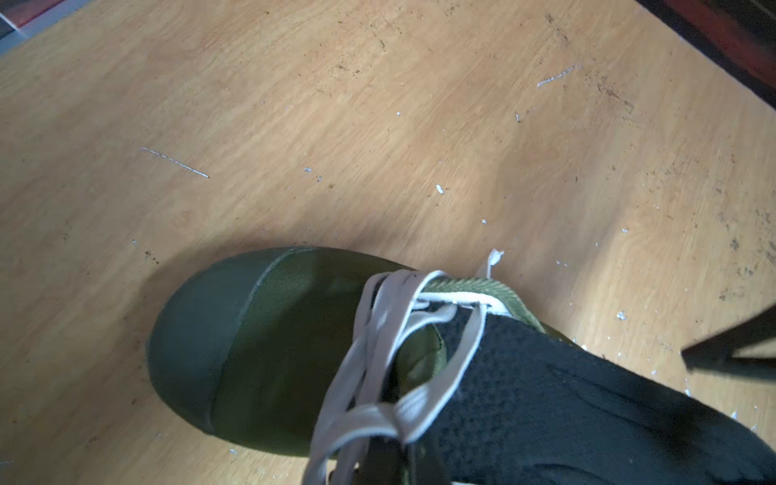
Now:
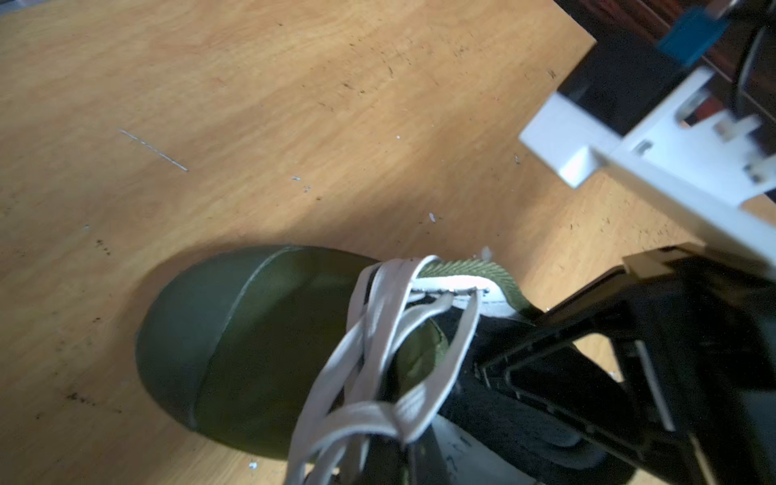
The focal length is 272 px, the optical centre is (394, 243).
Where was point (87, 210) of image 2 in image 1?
[130, 226]
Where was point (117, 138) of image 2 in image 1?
[140, 155]
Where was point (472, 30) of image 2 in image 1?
out of view
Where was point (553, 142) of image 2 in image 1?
moved
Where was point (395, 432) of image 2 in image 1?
on the gripper
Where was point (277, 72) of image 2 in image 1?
[272, 65]
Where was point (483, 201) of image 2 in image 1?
[487, 165]
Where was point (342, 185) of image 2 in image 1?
[351, 170]
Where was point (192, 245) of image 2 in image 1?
[227, 245]
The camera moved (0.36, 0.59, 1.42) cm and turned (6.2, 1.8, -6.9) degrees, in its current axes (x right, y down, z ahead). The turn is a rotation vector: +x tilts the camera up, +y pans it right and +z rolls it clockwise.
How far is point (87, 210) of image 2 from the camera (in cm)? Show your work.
In image 1: (130, 226)
Lens distortion: small
Without the rotation = (130, 226) rotated by (-6.2, -1.8, 6.9) degrees = (117, 222)
Parallax in x = 117 - 87 = 30 px
Pixels from centre = 117 - 394 = -277 px
Depth = (focal length * move right - pixels from centre * move ahead) / parallax = (272 * 0.36 - (-277) * 1.42) / 30 = (97.92 - (-393.34)) / 30 = 491.26 / 30 = 16.4 cm
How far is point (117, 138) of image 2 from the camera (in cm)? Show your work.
In image 1: (140, 155)
Lens distortion: small
Without the rotation = (140, 155) rotated by (-6.2, -1.8, 6.9) degrees = (144, 155)
Parallax in x = 144 - 117 = 27 px
Pixels from centre = 144 - 394 = -250 px
Depth = (focal length * move right - pixels from centre * move ahead) / parallax = (272 * 0.36 - (-250) * 1.42) / 27 = (97.92 - (-355)) / 27 = 452.92 / 27 = 16.8 cm
